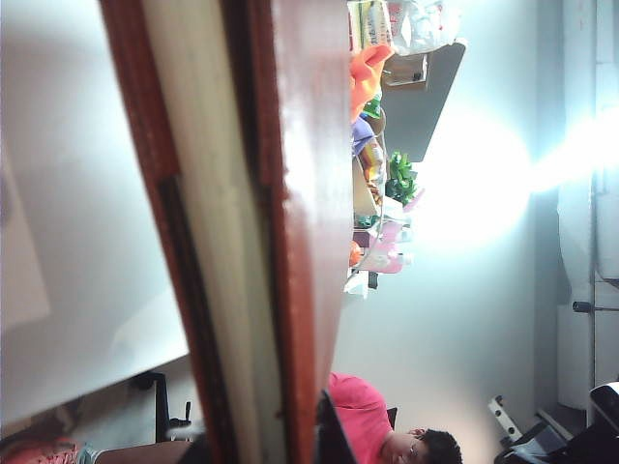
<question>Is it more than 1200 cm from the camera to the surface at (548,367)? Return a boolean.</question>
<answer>False</answer>
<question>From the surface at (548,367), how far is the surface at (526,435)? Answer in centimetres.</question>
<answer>511 cm.</answer>
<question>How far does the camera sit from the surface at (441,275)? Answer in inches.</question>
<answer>169 in.</answer>
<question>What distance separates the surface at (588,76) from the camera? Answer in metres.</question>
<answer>4.07 m.</answer>
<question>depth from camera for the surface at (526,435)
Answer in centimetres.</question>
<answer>39 cm.</answer>
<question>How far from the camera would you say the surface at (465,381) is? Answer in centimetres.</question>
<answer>453 cm.</answer>
